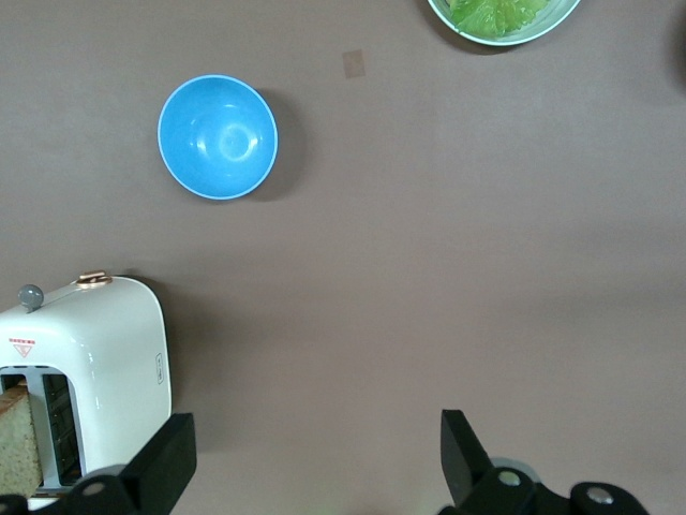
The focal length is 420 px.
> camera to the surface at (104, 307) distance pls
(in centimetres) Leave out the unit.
46.4
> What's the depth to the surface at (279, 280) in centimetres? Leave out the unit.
55.1
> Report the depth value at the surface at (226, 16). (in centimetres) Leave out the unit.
48.4
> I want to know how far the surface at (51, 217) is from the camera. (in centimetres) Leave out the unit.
53.9
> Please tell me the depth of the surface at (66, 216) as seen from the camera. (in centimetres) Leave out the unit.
53.8
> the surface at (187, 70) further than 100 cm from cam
no
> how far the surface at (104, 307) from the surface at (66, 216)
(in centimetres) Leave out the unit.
16.2
